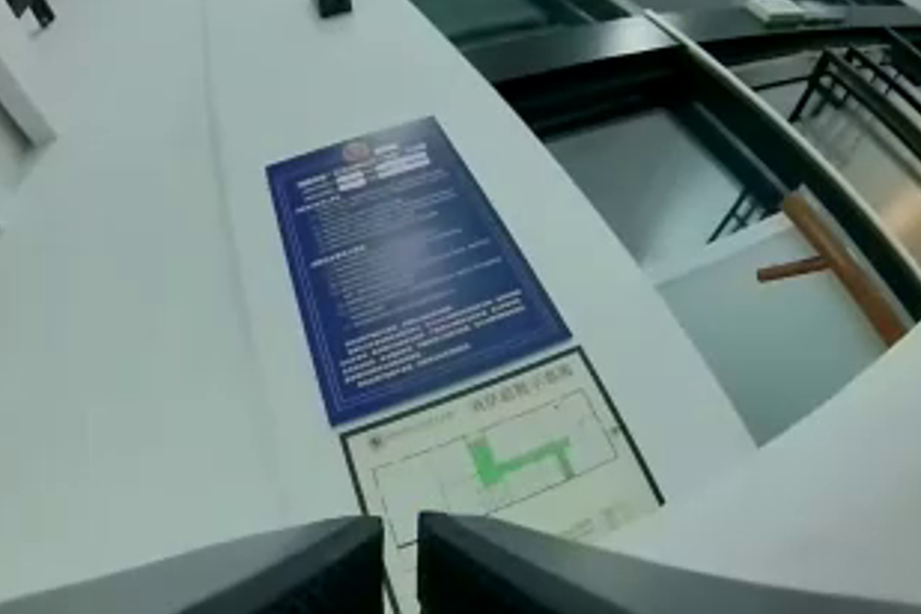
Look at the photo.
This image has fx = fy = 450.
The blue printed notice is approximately 29.1 centimetres in width.
